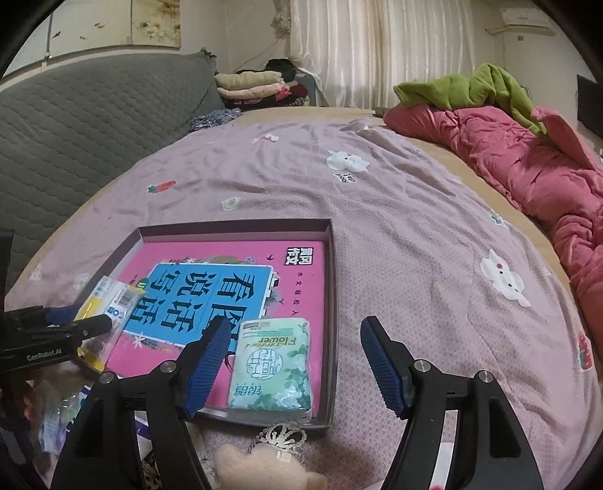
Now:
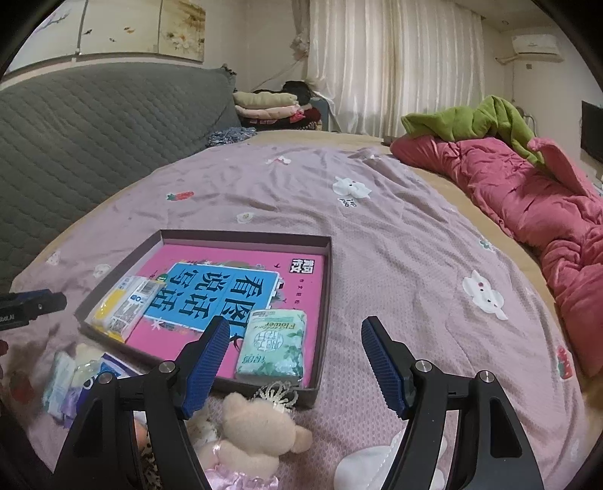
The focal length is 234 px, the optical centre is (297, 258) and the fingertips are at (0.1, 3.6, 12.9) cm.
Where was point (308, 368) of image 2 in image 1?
[316, 393]
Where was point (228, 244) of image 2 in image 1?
[213, 236]
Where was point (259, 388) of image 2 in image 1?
[257, 432]
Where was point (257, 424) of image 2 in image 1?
[258, 480]
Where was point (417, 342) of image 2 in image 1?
[438, 341]
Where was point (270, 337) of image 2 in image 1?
[266, 359]
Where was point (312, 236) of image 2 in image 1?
[308, 220]
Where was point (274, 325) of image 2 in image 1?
[270, 341]
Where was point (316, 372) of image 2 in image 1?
[326, 399]
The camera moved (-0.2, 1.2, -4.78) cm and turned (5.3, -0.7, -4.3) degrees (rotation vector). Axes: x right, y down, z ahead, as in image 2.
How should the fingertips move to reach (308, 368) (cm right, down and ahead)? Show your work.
Match in image 1: (316, 393)
Lens distortion: too large to triangulate
Depth by eye: about 18.5 cm
Right of the camera: about 0.9 cm
Down from the camera: about 9.5 cm
From the fingertips = (right, down, depth) - fingertips = (0.9, 9.5, 18.5) - (0.1, 3.6, 12.9) = (0.8, 5.9, 5.6) cm
Between the fingers? no
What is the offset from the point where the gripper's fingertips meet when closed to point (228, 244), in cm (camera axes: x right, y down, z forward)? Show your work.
Match in image 1: (213, 236)
Lens distortion: too large to triangulate
Depth by eye: about 35.4 cm
Right of the camera: about -10.8 cm
Down from the camera: about -2.2 cm
From the fingertips = (right, down, depth) - fingertips = (-10.8, -2.2, 35.4) - (0.1, 3.6, 12.9) = (-10.9, -5.8, 22.5) cm
Between the fingers? no
